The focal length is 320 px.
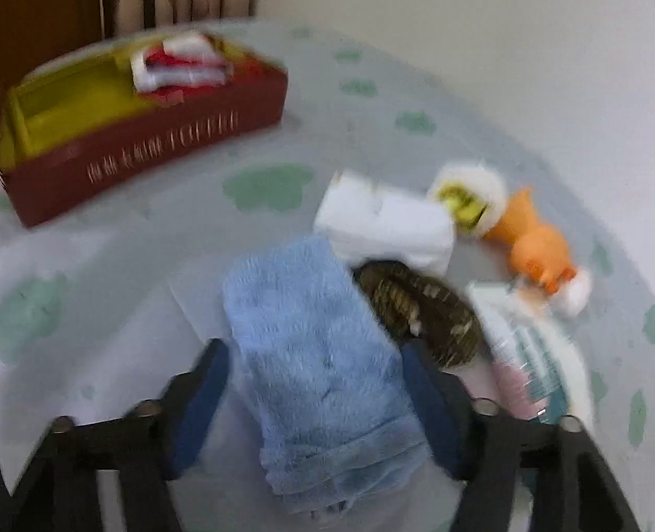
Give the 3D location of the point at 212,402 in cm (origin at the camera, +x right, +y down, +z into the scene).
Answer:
(-3.6, 4.3, 9.0)

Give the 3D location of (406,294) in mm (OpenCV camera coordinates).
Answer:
(38, 14, 152)

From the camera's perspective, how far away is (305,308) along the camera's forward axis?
12.7cm

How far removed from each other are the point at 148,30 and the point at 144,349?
883 mm

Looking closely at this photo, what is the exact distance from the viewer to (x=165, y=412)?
7.0 cm

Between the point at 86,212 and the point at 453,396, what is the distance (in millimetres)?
218

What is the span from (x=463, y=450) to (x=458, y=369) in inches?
3.48

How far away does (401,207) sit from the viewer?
0.18 metres

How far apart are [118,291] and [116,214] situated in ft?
0.19

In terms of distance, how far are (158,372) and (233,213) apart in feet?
0.35

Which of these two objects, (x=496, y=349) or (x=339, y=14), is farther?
(x=339, y=14)

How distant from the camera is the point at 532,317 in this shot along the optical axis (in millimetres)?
155

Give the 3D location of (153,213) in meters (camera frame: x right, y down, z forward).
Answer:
(-0.108, -0.032, 0.176)

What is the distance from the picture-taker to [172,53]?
0.22 meters

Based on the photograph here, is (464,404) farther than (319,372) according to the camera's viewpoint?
No

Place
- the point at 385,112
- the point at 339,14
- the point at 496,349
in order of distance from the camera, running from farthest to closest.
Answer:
the point at 339,14, the point at 385,112, the point at 496,349

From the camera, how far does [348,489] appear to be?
0.09 metres

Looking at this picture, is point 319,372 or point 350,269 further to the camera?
point 350,269

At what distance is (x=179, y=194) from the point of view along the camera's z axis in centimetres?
19.1

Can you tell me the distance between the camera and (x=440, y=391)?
8.2 cm

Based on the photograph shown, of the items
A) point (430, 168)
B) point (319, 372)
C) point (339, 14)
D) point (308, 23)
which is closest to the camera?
point (319, 372)

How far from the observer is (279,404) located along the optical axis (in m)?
0.11

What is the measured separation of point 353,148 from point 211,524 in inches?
11.04
